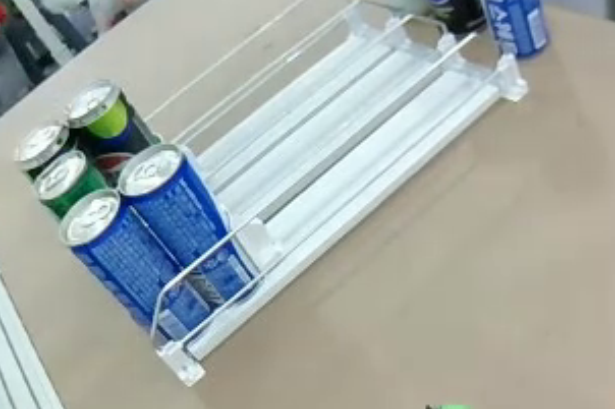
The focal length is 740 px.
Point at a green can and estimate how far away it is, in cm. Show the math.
Position in the image: (72, 176)
Opposite edges: (39, 199), (92, 166)
Apparent span = √((92 − 39)² + (199 − 166)²) = 62 px
Physical span ≈ 4.9 cm
Distance from the camera = focal length × physical span / apparent span = 740 × 4.9 / 62 = 58.5 cm
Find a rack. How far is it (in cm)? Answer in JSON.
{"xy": [302, 145], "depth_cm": 68.0}
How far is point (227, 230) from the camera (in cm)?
54.0
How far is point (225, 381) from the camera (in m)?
0.544
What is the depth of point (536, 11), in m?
0.602
